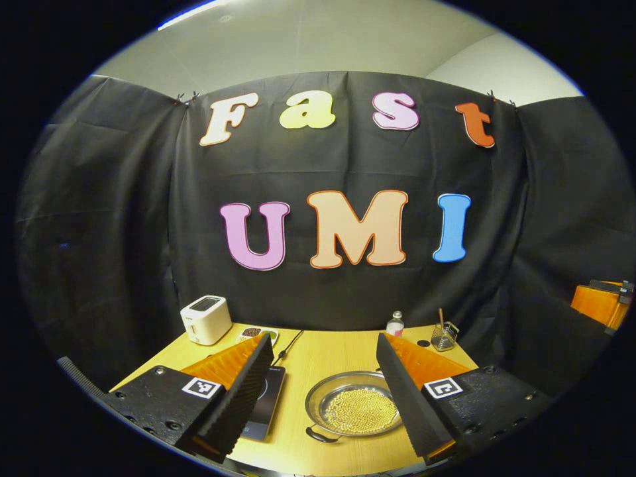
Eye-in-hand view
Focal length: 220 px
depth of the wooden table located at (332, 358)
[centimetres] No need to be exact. 60cm.
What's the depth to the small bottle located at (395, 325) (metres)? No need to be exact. 0.58m.
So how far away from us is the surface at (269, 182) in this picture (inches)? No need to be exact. 28in.
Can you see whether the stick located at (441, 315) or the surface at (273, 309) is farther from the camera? The surface at (273, 309).
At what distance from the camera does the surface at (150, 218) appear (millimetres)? 737mm.
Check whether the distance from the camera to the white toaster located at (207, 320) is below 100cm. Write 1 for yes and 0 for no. 1
